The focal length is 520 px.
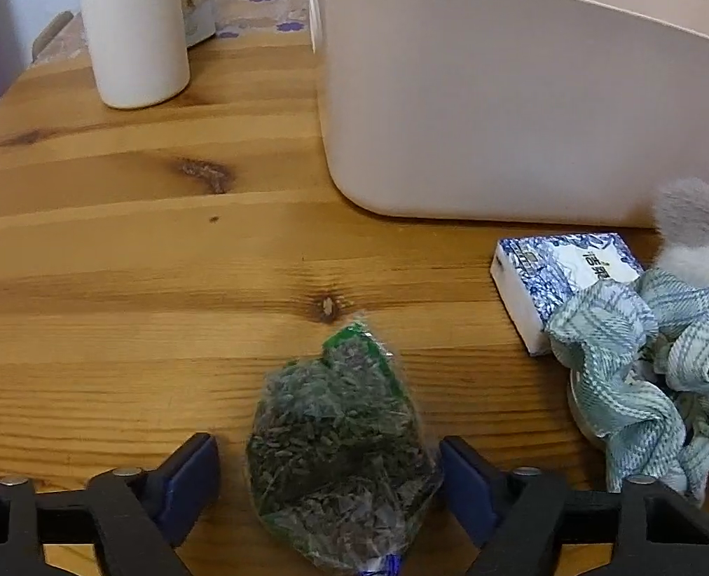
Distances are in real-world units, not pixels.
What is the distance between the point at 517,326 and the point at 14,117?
1.185 ft

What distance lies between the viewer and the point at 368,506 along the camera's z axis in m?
0.122

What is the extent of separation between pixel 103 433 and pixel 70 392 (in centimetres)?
2.4

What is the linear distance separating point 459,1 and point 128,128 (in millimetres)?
225

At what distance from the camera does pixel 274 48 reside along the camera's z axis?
1.242 feet

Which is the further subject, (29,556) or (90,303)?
(90,303)

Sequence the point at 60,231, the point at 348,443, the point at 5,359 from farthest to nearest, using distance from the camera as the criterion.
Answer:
1. the point at 60,231
2. the point at 5,359
3. the point at 348,443

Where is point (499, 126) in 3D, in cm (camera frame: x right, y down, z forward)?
(5.6, -6.2, 19.0)

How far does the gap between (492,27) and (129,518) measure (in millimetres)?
171

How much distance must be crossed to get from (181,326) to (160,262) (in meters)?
0.038

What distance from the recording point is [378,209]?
0.230 meters

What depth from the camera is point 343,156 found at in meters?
0.217

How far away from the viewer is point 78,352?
18.4 centimetres

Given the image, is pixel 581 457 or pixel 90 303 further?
pixel 90 303

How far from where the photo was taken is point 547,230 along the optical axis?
0.796 ft

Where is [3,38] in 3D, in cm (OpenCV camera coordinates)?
(-42.9, -32.1, 48.9)

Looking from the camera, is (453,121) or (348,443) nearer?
(348,443)

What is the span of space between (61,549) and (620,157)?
0.841 ft

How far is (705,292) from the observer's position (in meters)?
0.151

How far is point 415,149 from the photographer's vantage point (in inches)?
7.92

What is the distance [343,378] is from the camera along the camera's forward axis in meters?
0.141

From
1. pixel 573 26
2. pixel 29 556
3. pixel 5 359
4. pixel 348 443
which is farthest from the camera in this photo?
pixel 5 359

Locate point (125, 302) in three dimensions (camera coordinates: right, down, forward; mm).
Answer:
(-94, 5, 202)
